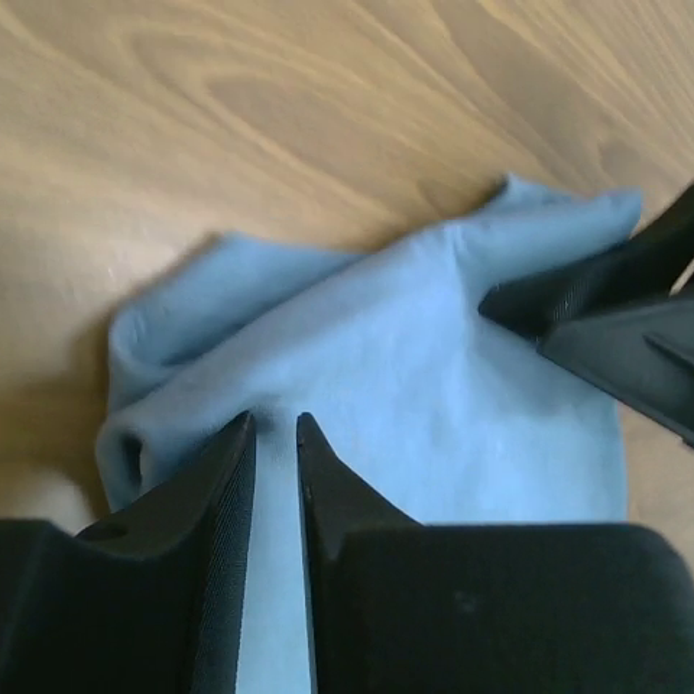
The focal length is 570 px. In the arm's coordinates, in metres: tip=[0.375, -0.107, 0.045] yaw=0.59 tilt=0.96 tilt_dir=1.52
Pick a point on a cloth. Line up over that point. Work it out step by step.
Cloth: at (461, 425)
Where the gripper would land: (214, 405)
Gap right in the image ≈ 0.105 m
Gap up in the image ≈ -0.022 m
Image right, in the arm's axes = (cos(yaw), sin(yaw)) = (cos(0.59), sin(0.59)) = (0.831, 0.556)
Image up, in the arm's axes = (-sin(yaw), cos(yaw)) = (-0.556, 0.831)
Move = gap right × image right + gap up × image up = 0.105 × (0.831, 0.556) + (-0.022) × (-0.556, 0.831) = (0.099, 0.040) m
Target = tip + move = (0.375, -0.107) + (0.099, 0.040) = (0.474, -0.067) m
Length of the move = √(0.099² + 0.040²) = 0.107 m
Lined up before moving (within 0.02 m)? 0.107 ≥ 0.02, so no
